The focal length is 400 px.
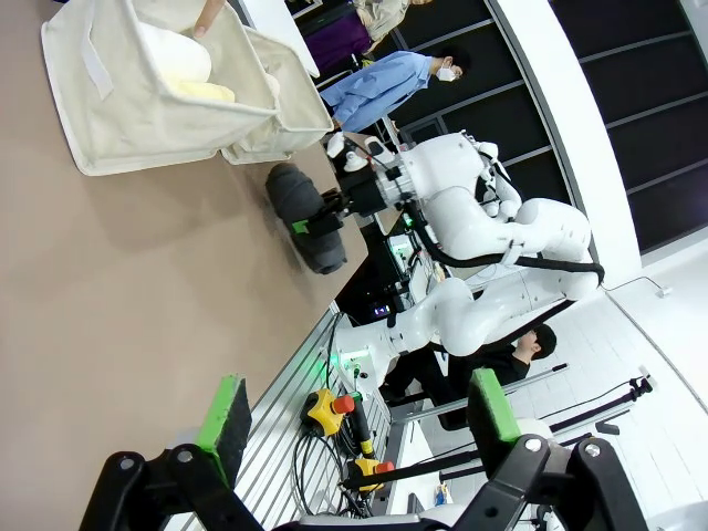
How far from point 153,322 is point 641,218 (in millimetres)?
4588

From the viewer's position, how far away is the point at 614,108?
325.3 centimetres

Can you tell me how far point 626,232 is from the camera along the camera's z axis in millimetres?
3543

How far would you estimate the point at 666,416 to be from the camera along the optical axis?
6.044 feet

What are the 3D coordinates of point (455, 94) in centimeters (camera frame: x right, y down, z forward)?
(105.2, -183.3, 378.4)

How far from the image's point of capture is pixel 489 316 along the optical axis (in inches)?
35.34

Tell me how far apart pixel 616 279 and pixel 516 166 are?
1.657m

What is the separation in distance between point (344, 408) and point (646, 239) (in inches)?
168.05

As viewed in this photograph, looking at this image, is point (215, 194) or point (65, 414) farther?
point (215, 194)

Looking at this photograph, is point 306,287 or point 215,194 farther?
point 306,287

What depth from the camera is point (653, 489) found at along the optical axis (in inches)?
57.98

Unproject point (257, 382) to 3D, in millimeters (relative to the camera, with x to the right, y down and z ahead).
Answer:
(-126, 144, 502)

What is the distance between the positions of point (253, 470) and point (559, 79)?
4.165 metres

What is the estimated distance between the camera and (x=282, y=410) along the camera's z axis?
2.508ft

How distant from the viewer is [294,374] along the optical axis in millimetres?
858

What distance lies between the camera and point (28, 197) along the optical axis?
0.269 m

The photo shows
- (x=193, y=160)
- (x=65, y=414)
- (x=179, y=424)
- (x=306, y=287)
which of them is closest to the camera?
(x=65, y=414)

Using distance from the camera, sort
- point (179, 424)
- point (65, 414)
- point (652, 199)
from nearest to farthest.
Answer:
point (65, 414) → point (179, 424) → point (652, 199)

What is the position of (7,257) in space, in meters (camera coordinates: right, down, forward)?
(-0.281, -0.012, 0.237)

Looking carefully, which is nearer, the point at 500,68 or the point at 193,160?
the point at 193,160

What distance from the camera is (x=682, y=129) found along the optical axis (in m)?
3.081

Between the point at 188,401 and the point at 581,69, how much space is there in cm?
434.8

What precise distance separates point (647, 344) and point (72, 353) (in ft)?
11.369
